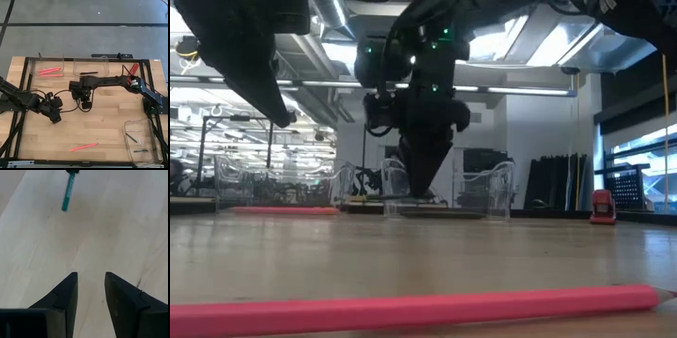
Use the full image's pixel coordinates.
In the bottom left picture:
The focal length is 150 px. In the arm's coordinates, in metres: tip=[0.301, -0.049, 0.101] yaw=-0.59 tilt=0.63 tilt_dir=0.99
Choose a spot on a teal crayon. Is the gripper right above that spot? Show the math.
Teal crayon: pixel (67, 193)
Where the gripper would land: (85, 290)
Gap right in the picture: about -0.024 m
Gap up in the picture: about 0.133 m
Picture right, in the arm's axes = (cos(yaw), sin(yaw)) = (cos(-0.59), sin(-0.59)) = (0.831, -0.556)
Picture up, in the arm's axes = (-sin(yaw), cos(yaw)) = (0.556, 0.831)
Move = gap right * picture right + gap up * picture up = -0.024 * (0.831, -0.556) + 0.133 * (0.556, 0.831) = (0.054, 0.124) m
Target = tip + move = (0.301, -0.049) + (0.054, 0.124) = (0.355, 0.075) m
Distance to move = sqrt(0.054^2 + 0.124^2) = 0.135 m
Lined up (within 0.02 m)? 0.135 >= 0.02, so no
